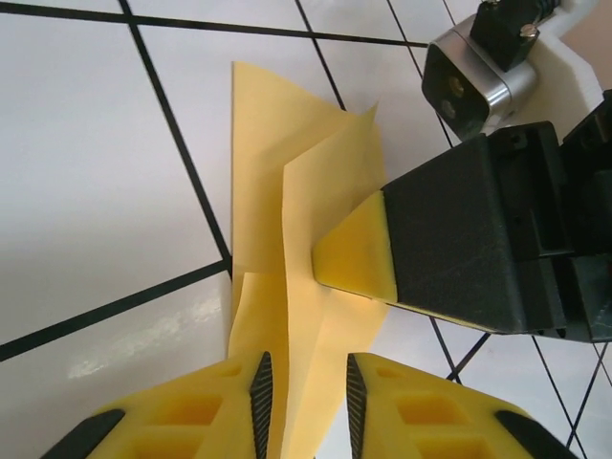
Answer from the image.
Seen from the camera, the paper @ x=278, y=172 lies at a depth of 0.167m.
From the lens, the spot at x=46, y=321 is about 0.102m away.
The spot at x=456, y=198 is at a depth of 0.111m.
